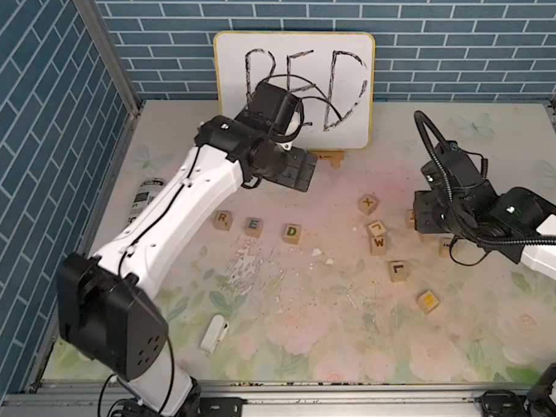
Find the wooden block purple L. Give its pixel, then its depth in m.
(398, 270), 0.903 m
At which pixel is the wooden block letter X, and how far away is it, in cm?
(367, 204), 99.9 cm
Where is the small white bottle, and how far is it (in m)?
(218, 325), 0.820 m
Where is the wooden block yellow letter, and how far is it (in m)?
(428, 300), 0.859 m
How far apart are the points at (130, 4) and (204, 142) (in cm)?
65.6
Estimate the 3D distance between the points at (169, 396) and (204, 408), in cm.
18.1
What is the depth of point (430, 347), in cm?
83.6
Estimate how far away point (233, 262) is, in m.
0.940
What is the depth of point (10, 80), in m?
0.799
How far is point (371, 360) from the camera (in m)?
0.819
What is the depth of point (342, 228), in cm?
98.7
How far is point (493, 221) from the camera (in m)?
0.540
